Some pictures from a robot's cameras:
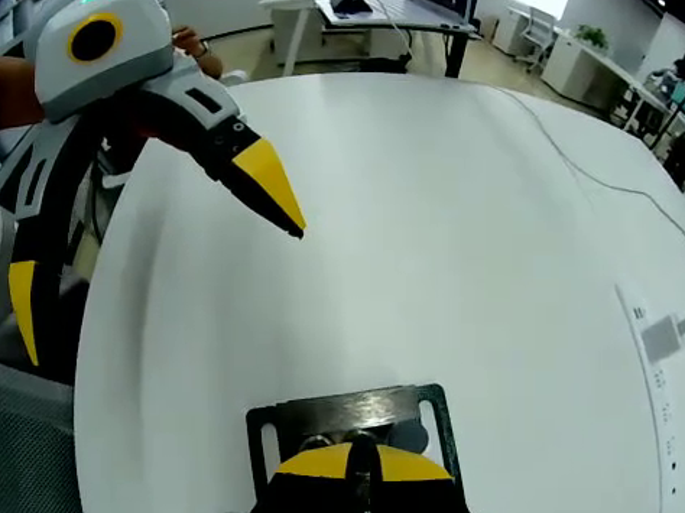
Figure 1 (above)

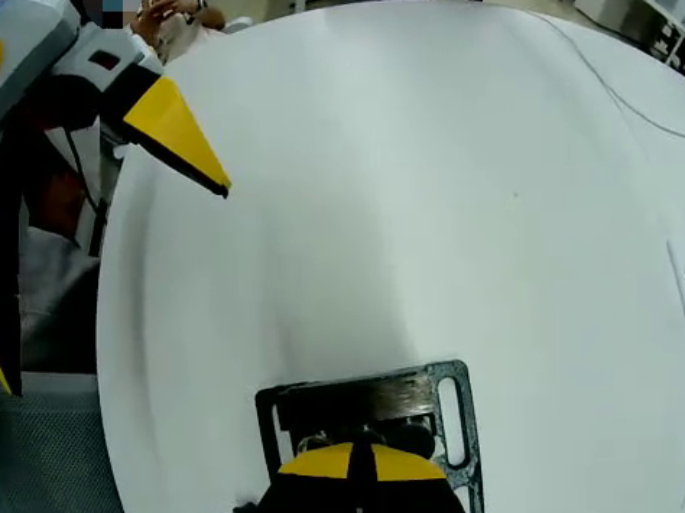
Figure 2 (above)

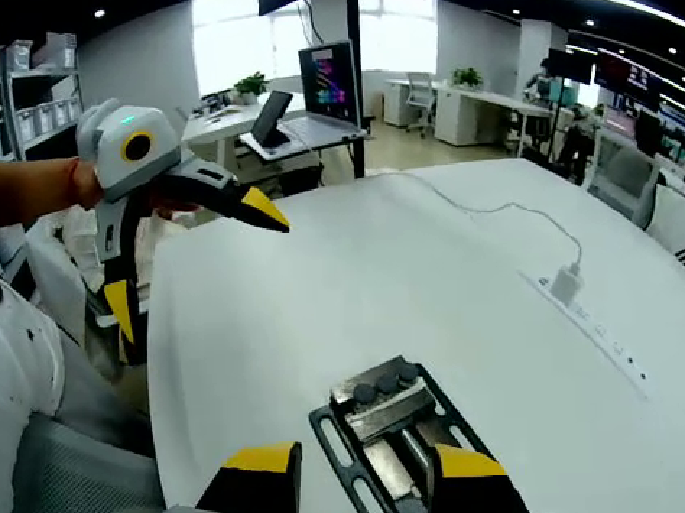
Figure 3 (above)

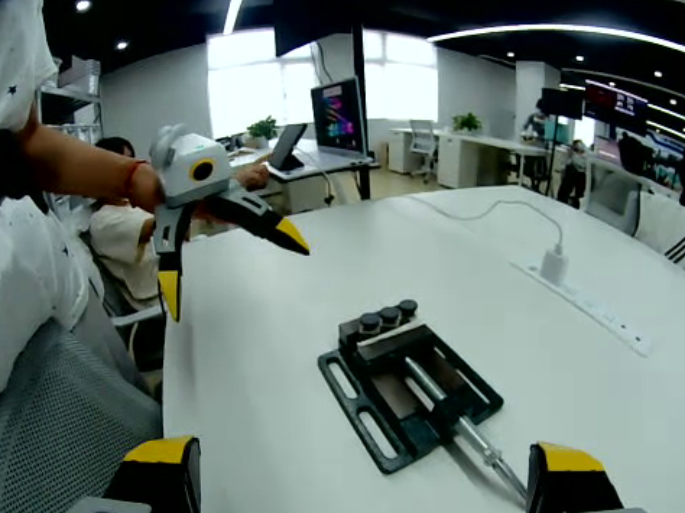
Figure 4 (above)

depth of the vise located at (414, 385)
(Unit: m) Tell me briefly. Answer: It's roughly 0.257 m from the lens.
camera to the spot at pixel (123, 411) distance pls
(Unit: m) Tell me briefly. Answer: That's 0.224 m.
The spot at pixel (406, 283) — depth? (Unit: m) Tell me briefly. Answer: Somewhere near 0.455 m.
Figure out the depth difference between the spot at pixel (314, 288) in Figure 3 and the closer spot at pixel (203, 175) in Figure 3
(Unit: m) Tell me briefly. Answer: That's about 0.196 m.
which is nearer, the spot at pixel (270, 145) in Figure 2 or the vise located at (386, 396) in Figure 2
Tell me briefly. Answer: The vise located at (386, 396) in Figure 2 is closest.
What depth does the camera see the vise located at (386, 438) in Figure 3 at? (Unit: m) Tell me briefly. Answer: It's about 0.231 m away.
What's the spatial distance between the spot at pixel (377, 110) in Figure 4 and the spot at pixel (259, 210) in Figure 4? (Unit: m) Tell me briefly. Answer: 4.816 m
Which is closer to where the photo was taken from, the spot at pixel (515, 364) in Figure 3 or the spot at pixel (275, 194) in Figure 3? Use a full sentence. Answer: The closer one is the spot at pixel (515, 364) in Figure 3.
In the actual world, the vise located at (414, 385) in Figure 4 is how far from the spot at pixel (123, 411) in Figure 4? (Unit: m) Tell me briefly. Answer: 0.296 m or so.
